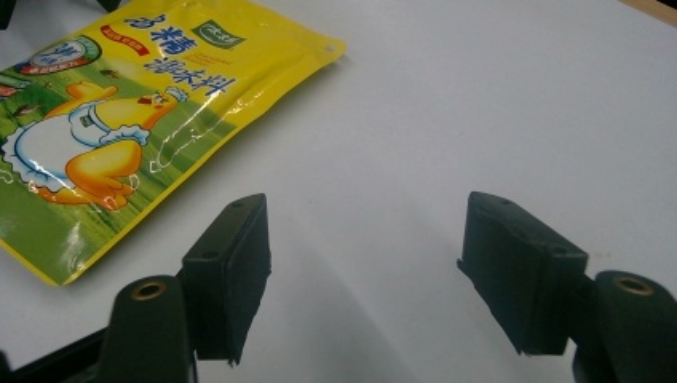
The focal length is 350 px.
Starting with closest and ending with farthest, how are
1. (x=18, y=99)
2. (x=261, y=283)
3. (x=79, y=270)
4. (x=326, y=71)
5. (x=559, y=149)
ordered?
(x=261, y=283), (x=79, y=270), (x=18, y=99), (x=559, y=149), (x=326, y=71)

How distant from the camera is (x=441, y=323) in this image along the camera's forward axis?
0.465ft

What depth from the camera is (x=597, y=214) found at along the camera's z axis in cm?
17.8

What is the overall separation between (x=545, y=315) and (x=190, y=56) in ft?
0.722

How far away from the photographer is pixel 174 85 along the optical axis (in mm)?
184

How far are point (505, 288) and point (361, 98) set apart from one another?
0.521 ft

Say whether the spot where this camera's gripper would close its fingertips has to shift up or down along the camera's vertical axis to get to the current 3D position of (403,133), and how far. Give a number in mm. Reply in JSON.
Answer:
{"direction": "up", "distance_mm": 40}

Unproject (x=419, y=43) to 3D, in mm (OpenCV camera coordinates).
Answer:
(60, -108, 254)

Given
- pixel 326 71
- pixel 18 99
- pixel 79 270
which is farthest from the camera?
pixel 326 71

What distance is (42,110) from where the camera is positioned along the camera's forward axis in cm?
16.0

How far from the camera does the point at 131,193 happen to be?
0.483ft

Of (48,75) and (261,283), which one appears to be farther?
(48,75)

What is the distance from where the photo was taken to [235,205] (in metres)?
0.094

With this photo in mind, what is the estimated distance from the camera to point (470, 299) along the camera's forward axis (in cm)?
14.8

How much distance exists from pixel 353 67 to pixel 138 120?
5.32 inches

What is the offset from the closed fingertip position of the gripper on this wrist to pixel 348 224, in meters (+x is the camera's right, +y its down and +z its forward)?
(-0.004, 0.009, 0.052)

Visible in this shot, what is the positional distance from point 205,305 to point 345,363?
82mm

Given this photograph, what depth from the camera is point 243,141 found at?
0.190 m

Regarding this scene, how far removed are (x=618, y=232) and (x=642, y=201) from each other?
0.030m

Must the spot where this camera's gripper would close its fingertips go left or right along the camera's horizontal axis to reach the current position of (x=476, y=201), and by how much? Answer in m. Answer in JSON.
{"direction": "right", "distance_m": 0.029}

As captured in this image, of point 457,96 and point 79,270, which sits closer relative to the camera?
point 79,270

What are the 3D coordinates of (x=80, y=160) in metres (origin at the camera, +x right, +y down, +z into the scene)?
(-0.110, -0.013, 0.148)

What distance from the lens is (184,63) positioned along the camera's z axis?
0.204 m

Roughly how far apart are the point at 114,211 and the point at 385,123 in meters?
0.144

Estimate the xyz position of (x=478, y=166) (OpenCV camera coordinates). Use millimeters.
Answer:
(77, -13, 191)

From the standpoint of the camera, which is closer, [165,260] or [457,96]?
[165,260]

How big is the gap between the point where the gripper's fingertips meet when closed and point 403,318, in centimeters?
5.7
